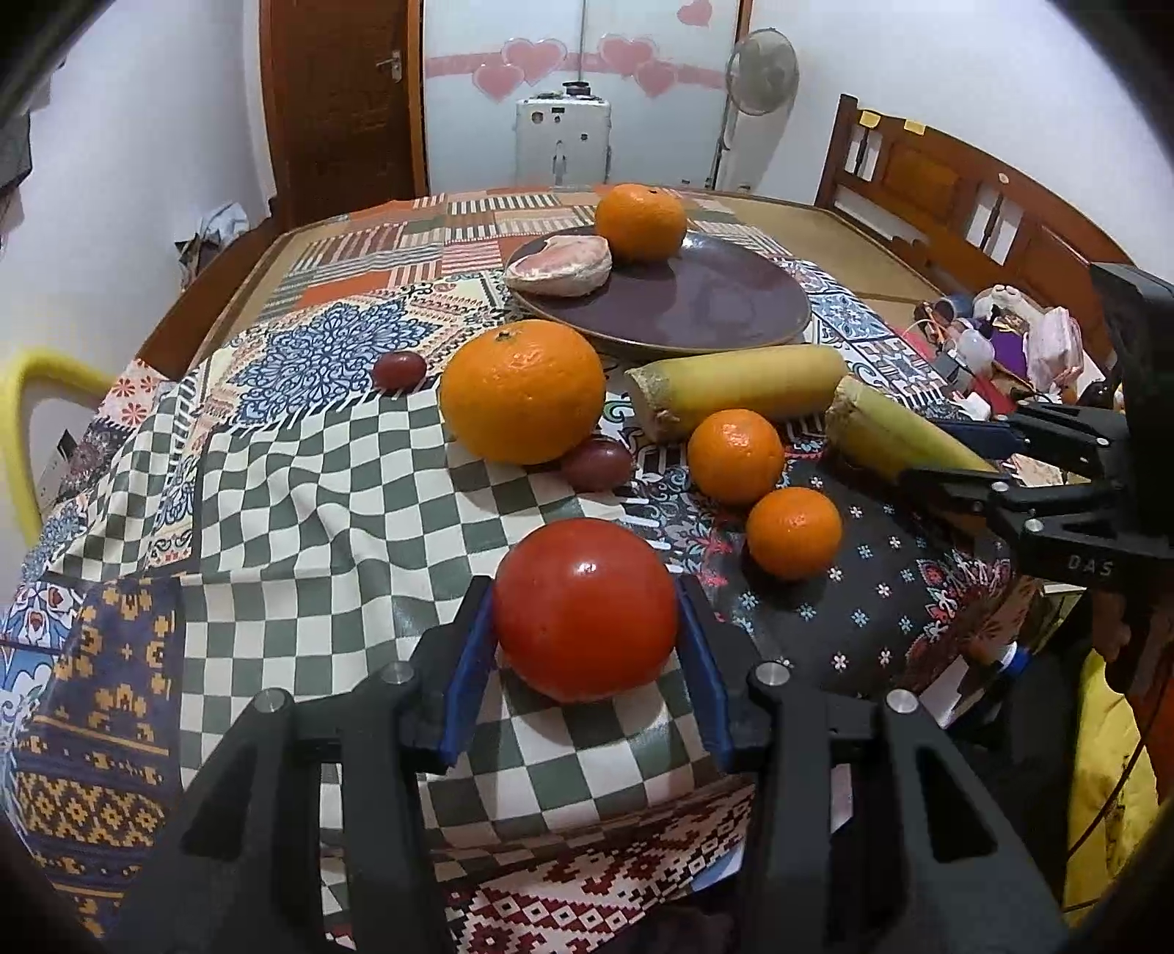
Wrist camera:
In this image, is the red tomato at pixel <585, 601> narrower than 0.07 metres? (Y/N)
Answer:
Y.
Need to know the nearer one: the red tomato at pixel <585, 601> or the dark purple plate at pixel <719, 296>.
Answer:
The red tomato, I think.
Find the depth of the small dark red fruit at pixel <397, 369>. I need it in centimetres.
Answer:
Somewhere near 20.6 centimetres.
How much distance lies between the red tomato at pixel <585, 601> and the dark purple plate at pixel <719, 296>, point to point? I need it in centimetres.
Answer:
The distance is about 25.0 centimetres.
